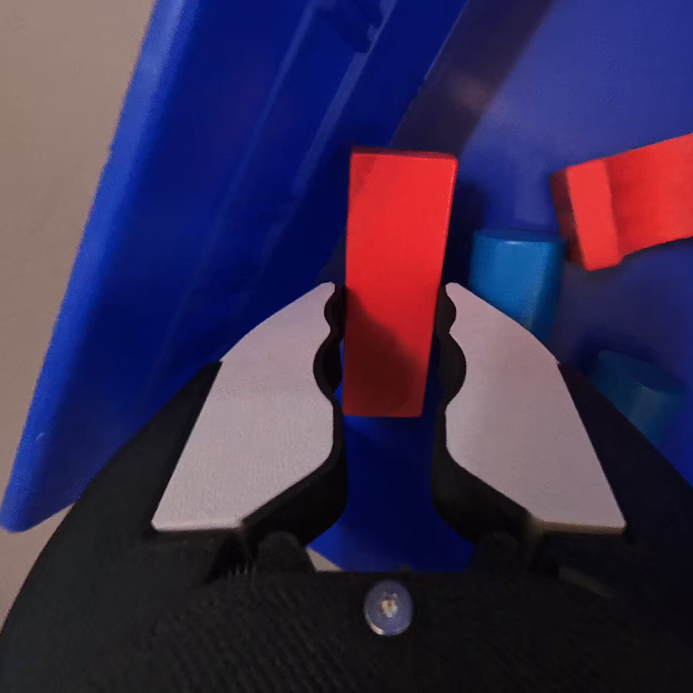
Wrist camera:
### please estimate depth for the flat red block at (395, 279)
approximately 127 mm

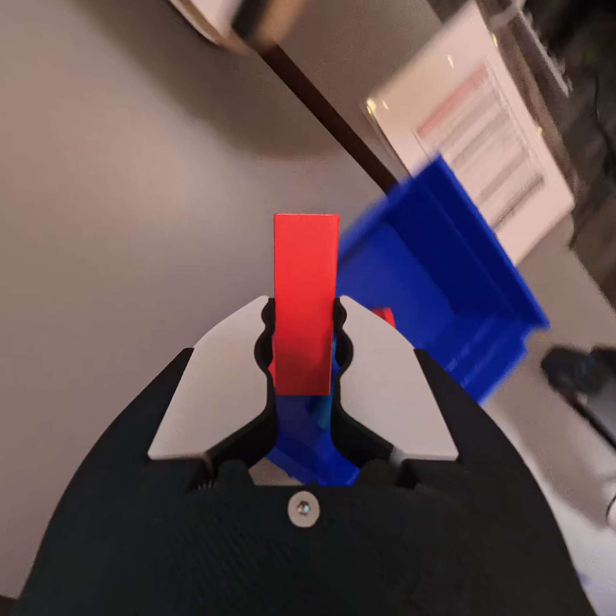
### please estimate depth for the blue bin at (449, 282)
approximately 335 mm

